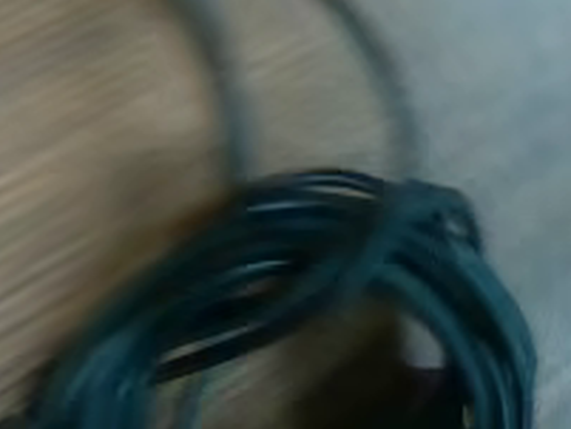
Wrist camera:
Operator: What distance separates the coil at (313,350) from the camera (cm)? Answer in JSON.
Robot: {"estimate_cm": 18.6}
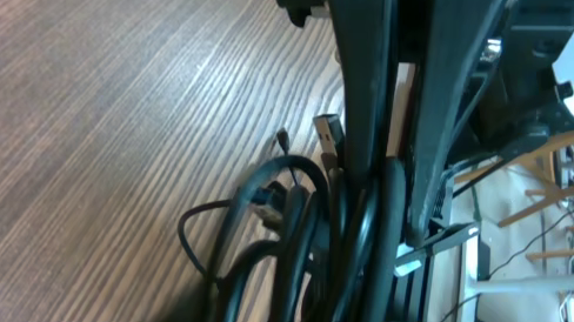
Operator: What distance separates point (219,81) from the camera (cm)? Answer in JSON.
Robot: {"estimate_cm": 33.2}
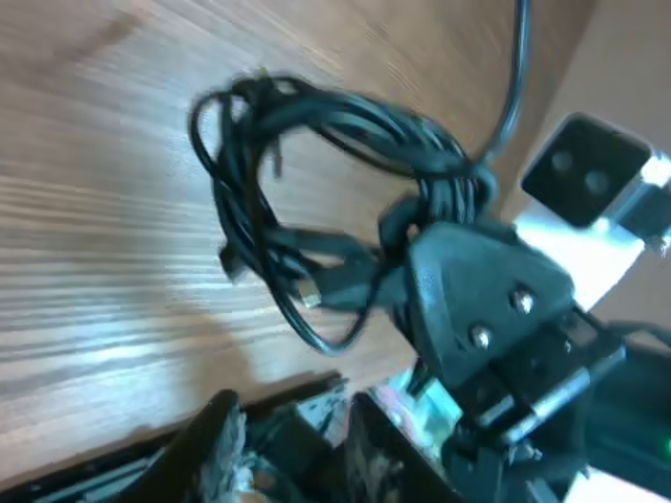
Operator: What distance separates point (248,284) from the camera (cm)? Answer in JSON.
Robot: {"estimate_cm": 40.7}
